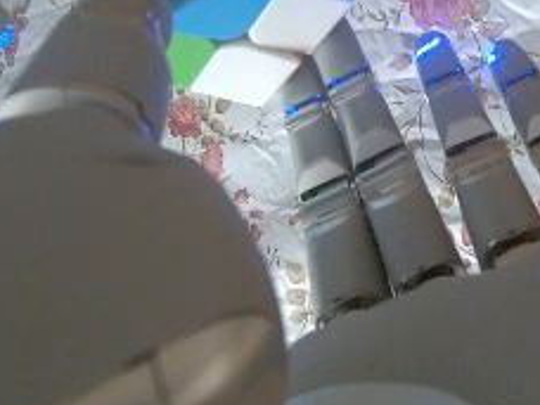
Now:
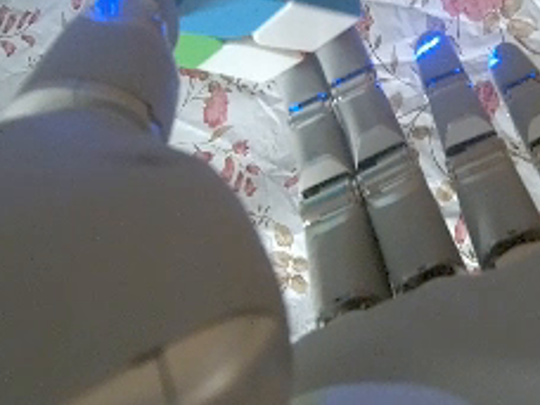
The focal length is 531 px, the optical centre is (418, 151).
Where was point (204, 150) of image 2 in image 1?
hidden
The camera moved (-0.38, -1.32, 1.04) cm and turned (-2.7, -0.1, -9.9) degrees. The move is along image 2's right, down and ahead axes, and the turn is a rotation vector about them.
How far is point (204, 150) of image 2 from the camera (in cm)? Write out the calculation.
Match in image 1: hidden, so can't triangulate
Depth ≈ 59.8 cm
